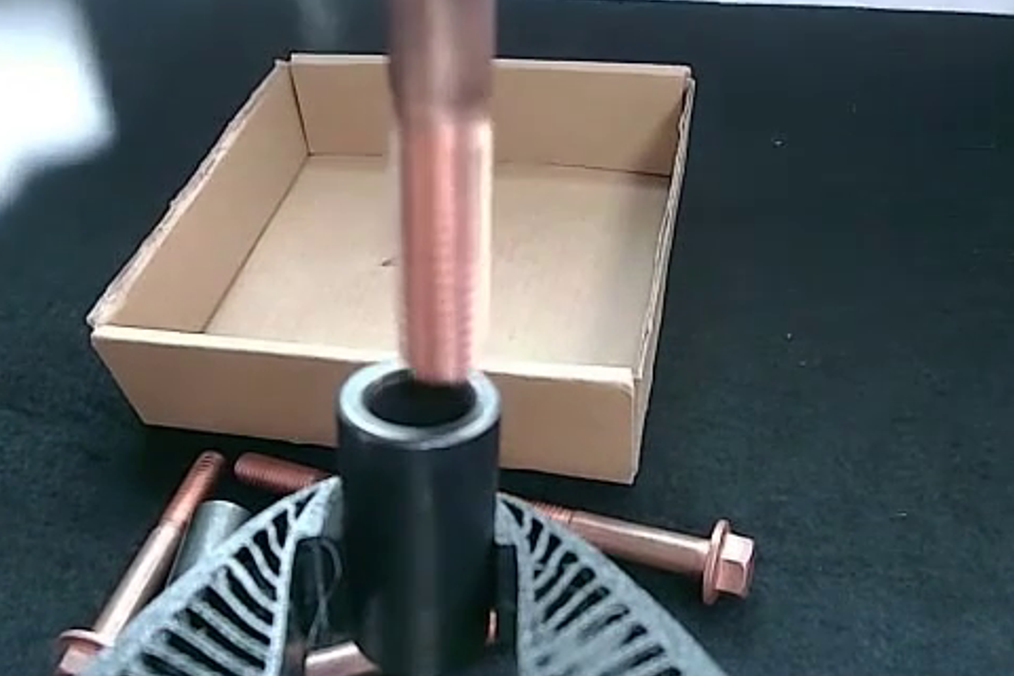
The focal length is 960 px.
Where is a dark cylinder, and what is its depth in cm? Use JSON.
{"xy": [415, 442], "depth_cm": 10.5}
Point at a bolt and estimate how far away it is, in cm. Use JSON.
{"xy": [151, 556], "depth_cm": 25.1}
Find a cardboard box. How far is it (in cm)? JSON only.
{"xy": [260, 358], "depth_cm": 25.9}
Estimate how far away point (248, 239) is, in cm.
35.2
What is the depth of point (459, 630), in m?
0.12
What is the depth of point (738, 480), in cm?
27.1
